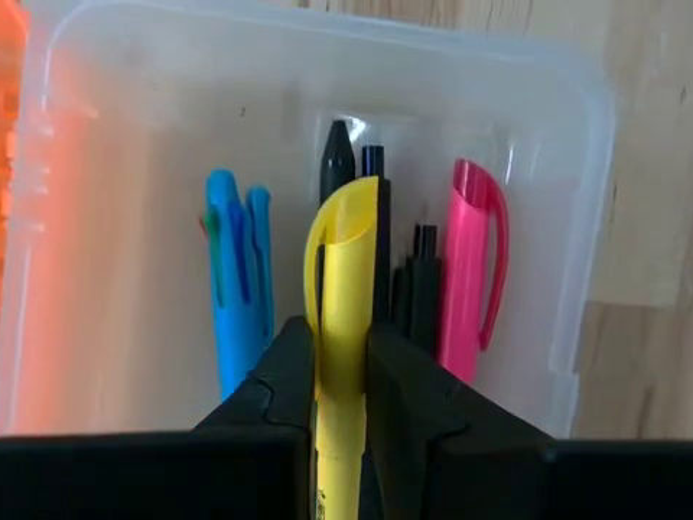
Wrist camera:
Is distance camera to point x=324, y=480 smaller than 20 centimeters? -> yes
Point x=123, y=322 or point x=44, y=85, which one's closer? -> point x=44, y=85
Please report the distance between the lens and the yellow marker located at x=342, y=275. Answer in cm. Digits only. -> 9.6
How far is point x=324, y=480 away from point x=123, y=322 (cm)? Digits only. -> 7.7
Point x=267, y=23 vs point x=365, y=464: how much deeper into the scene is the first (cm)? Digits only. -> 3.1
